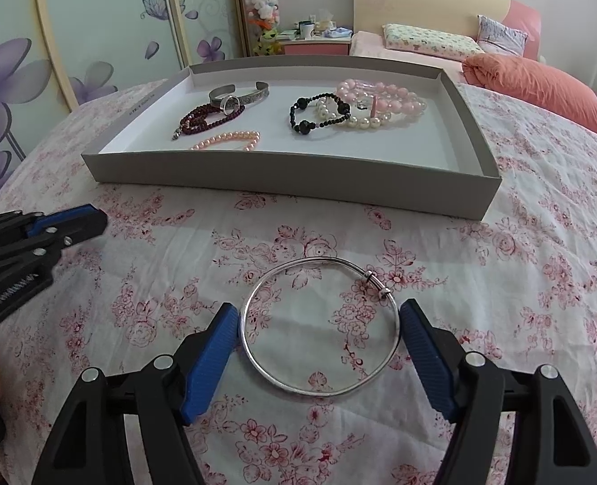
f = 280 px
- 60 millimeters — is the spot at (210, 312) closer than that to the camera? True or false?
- False
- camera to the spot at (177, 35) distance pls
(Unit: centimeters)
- 110.5 centimeters
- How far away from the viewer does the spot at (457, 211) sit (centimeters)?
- 14.5 centimeters
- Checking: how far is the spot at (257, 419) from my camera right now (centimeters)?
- 9.9 centimeters
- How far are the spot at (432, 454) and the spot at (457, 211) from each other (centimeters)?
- 13.2 centimeters
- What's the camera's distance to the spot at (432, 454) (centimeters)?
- 7.9 centimeters
